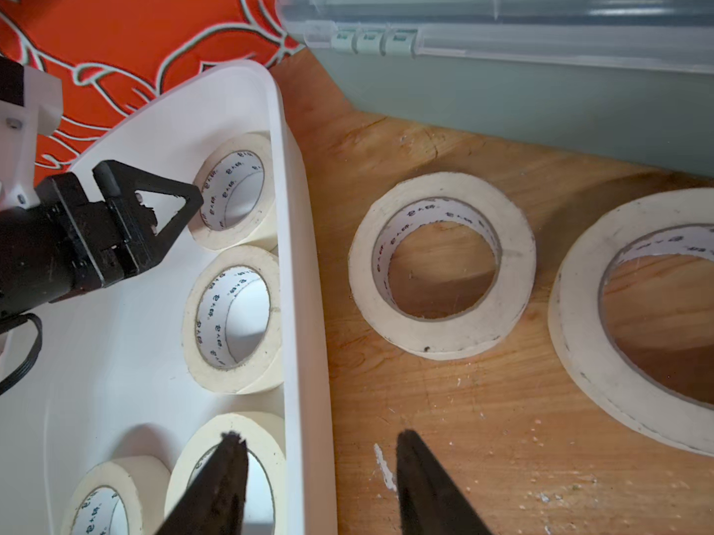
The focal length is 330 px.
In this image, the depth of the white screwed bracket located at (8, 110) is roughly 0.197 metres.
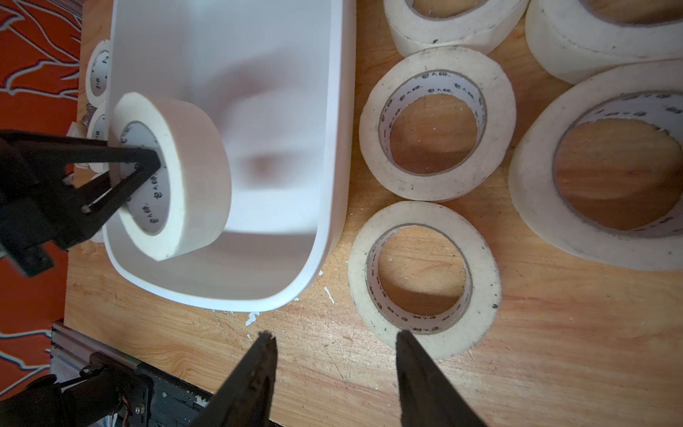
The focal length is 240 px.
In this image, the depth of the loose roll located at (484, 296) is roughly 0.171 metres.
